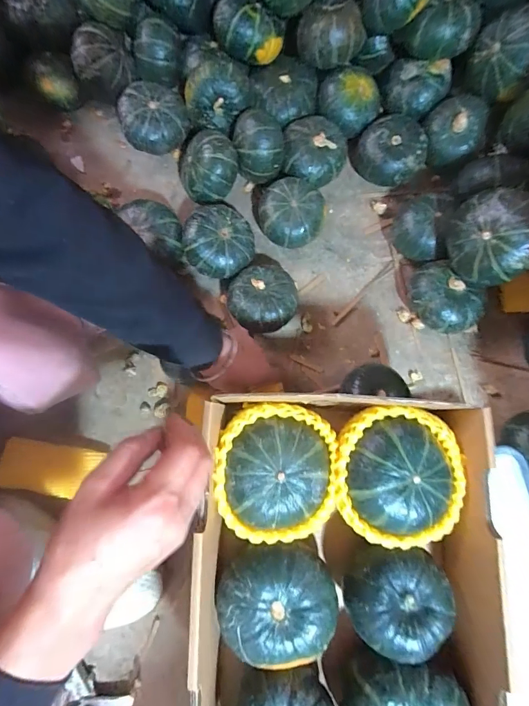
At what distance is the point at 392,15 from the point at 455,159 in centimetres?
20.0

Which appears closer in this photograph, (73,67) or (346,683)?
(346,683)

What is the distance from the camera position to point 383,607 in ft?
1.012

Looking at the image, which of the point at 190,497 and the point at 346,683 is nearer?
the point at 190,497

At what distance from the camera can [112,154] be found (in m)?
0.572

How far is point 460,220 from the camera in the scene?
0.444 m

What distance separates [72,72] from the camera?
531 mm

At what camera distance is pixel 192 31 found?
539 mm

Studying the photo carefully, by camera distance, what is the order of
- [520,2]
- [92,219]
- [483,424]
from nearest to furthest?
[92,219], [483,424], [520,2]

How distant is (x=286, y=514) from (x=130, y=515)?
17.0 centimetres

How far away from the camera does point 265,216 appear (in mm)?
503

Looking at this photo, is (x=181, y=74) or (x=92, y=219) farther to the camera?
(x=181, y=74)

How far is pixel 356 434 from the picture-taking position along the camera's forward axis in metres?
0.350

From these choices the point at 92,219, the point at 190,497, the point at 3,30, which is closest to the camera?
the point at 190,497

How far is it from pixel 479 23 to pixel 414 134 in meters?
0.137

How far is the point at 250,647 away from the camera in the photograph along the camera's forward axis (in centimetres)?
30.9

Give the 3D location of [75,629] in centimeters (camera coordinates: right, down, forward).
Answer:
(-10.8, 15.7, 20.5)

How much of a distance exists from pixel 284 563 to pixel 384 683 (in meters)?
0.130

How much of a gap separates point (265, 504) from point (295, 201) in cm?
38.6

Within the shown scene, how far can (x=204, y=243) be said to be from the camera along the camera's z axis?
47.6cm

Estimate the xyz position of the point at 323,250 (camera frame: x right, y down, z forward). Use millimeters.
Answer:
(90, -156, 548)

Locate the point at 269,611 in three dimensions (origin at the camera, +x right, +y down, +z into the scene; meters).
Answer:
(0.005, 0.225, 0.314)

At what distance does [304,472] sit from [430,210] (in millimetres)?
383
